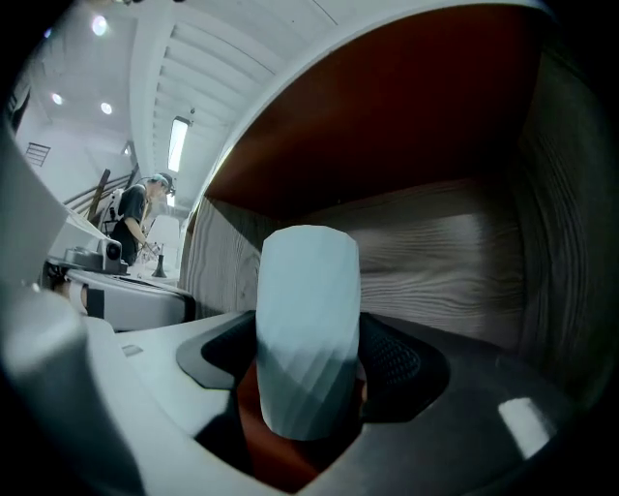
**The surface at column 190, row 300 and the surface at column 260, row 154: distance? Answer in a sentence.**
They're about 123 mm apart.

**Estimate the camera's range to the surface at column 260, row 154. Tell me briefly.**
About 101 mm from the camera.

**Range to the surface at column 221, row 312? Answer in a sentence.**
That's 163 mm.

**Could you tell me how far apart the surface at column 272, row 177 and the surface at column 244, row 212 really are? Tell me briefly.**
Around 93 mm, point to point.

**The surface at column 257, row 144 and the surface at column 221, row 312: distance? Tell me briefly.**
Estimated: 193 mm.

